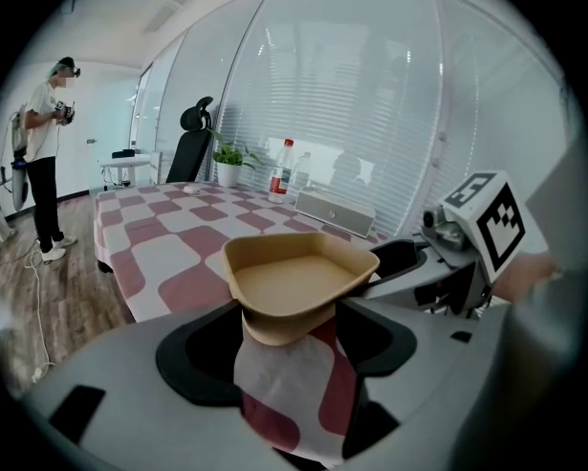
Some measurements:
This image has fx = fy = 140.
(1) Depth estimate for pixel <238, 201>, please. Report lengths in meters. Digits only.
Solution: 0.424
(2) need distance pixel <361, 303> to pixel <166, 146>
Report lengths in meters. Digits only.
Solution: 1.696
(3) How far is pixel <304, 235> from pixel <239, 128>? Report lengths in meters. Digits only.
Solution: 0.791
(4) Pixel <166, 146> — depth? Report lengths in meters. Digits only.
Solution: 0.915
